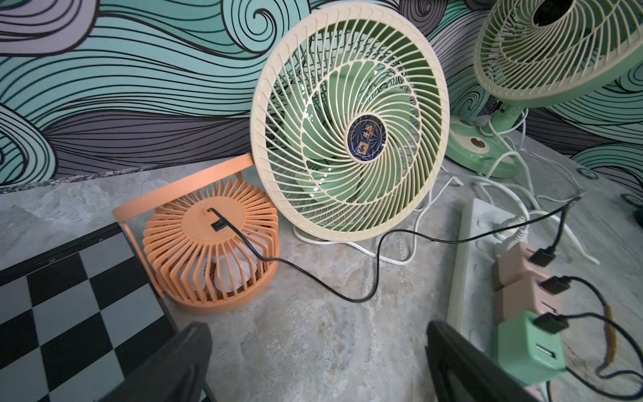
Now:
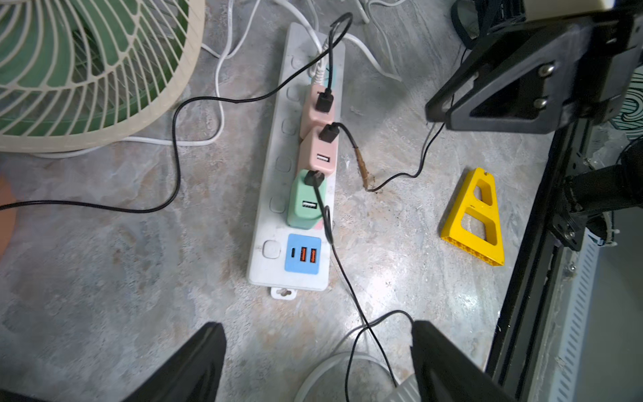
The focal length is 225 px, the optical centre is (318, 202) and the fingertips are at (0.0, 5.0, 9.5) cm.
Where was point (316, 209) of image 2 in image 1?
[555, 360]
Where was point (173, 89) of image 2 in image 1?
[396, 220]
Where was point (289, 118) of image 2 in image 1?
[481, 264]
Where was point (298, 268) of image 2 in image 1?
out of view
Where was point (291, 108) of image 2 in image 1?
[481, 257]
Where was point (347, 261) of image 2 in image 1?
out of view
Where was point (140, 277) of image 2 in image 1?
[334, 357]
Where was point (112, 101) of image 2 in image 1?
[357, 218]
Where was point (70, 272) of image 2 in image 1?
[289, 325]
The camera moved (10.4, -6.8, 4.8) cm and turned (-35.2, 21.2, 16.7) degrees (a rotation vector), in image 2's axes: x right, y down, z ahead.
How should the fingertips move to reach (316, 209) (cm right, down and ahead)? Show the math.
In image 1: (555, 360)
Lens distortion: small
Corrected for the turn = (555, 360) rotated by (35.2, -21.2, -16.7) degrees = (416, 148)
Disparity in x = 416 - 316 = 100 px
Pixels from centre = 416 - 318 = 98 px
Depth = (focal length × move right - pixels from centre × move ahead) / disparity = (225 × 10.4 - 98 × 4.8) / 100 = (2340 - 470.4) / 100 = 1869.6 / 100 = 18.7 cm
Right of the camera = (x - centre x) × depth / focal length = (316 - 318) × 18.7 / 225 = -0.2 cm
Down from the camera = (y - centre y) × depth / focal length = (209 - 202) × 18.7 / 225 = 0.6 cm
Offset = (right, down, depth) - fingertips = (-0.2, 0.6, 18.7) - (0.0, 5.0, 9.5) = (-0.2, -4.4, 9.2) cm
Would closing now pinch that exact spot? no
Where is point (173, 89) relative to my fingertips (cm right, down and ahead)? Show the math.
In image 1: (396, 220)
Lens distortion: small
Corrected for the turn = (396, 220) rotated by (35.2, -21.2, -16.7) degrees = (294, 58)
Disparity in x = 294 - 173 = 121 px
Pixels from centre = 294 - 318 = -24 px
Depth = (focal length × move right - pixels from centre × move ahead) / disparity = (225 × 10.4 - (-24) × 4.8) / 121 = (2340 - (-115.2)) / 121 = 2455.2 / 121 = 20.3 cm
Right of the camera ≈ -13.0 cm
Down from the camera ≈ -9.6 cm
Offset = (right, down, depth) - fingertips = (-13.0, -9.6, 20.3) - (0.0, 5.0, 9.5) = (-13.0, -14.6, 10.8) cm
Would closing now pinch that exact spot? no
